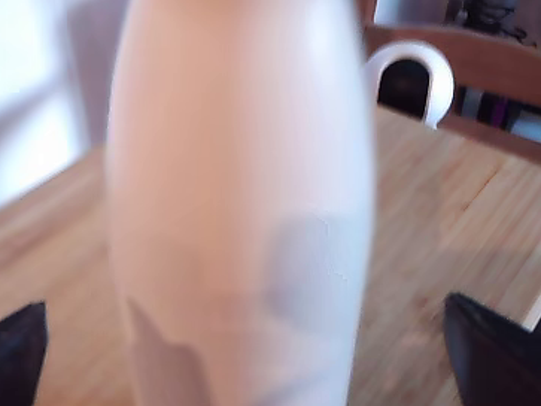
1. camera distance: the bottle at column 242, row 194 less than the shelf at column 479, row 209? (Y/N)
Y.
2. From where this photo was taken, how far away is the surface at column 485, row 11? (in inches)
58.8 inches.
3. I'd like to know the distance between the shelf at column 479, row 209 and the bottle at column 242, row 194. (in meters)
0.286 meters.
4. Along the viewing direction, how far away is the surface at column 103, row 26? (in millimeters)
569 millimeters.
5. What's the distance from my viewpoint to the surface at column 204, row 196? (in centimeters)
14.0 centimeters.
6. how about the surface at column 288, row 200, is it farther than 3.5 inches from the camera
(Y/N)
Y.
